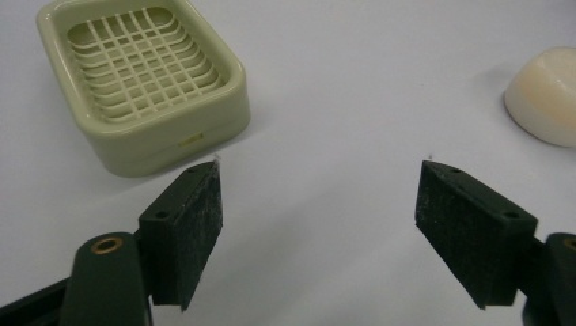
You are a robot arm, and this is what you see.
camera to the soap bar at x=548, y=95 distance pls
A) 0.116 meters
B) 0.176 meters
Answer: B
Is the soap dish at x=143, y=82 less than 0.09 meters away from where the picture was taken?
A) Yes
B) No
Answer: B
how far is it the soap bar at x=548, y=95 to the soap dish at x=143, y=82
A) 0.240 meters
B) 0.130 meters
Answer: A
